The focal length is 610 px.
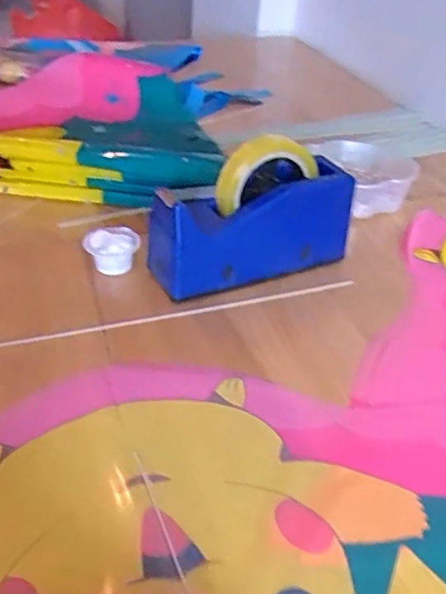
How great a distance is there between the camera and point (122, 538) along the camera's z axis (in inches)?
14.79

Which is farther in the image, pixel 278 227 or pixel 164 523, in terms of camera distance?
pixel 278 227

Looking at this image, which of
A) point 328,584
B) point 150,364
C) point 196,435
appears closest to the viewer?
point 328,584

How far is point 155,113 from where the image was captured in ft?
3.196

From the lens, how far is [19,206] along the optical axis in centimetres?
76.6

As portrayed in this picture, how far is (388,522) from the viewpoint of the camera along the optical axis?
391 millimetres

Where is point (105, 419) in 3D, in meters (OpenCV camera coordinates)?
(-0.088, 0.094, 0.457)

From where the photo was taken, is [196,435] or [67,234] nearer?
[196,435]

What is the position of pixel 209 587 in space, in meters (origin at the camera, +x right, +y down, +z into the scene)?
(-0.008, 0.176, 0.352)

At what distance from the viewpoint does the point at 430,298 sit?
0.610 m

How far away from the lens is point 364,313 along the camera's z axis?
1.926ft

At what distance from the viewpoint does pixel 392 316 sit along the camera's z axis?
0.582m

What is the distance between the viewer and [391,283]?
0.632 m

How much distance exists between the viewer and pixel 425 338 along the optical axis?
1.804 ft

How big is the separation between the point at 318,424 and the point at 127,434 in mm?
147

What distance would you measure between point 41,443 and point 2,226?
38.1cm

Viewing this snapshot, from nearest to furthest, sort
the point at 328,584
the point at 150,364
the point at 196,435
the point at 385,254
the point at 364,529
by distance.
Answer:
the point at 328,584, the point at 364,529, the point at 196,435, the point at 150,364, the point at 385,254

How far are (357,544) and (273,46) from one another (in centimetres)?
129.4

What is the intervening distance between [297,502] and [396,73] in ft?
4.096

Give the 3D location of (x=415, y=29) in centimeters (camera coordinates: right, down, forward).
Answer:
(38.8, -53.4, 124.9)

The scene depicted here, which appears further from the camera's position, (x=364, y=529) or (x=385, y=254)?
(x=385, y=254)

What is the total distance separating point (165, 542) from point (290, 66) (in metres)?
1.252

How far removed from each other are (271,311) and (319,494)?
21.8cm
